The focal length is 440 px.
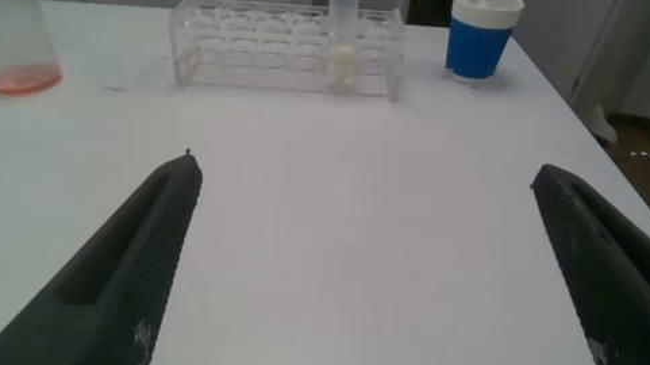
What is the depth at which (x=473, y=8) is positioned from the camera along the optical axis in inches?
18.29

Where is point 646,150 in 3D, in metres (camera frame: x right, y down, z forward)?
(1.260, -0.124, 1.689)

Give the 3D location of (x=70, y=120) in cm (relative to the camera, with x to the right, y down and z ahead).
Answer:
(-23.8, -5.8, 41.4)

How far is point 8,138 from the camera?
1.271 feet

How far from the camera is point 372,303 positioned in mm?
271

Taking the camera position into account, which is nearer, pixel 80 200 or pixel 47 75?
pixel 80 200

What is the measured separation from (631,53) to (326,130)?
1716 mm

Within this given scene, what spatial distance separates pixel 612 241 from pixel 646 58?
210.6 centimetres

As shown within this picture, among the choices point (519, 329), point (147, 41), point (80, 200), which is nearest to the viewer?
point (519, 329)

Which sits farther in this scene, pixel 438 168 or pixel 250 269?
pixel 438 168

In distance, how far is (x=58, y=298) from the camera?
0.073 m

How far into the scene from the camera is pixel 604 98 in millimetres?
1730

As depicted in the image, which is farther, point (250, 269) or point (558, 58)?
point (558, 58)

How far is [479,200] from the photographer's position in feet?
1.157

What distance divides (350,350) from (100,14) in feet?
1.986

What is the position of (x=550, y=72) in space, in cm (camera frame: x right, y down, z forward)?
(81.2, -39.5, 156.9)

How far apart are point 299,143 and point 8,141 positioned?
253mm

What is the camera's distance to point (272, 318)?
259 mm

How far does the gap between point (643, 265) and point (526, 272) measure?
0.234 meters

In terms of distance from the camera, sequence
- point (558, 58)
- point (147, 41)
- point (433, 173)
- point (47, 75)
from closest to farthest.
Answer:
point (433, 173)
point (47, 75)
point (147, 41)
point (558, 58)

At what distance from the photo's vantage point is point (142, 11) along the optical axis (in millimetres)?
637

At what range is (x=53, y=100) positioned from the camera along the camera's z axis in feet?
1.446

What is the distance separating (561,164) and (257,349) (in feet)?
1.041
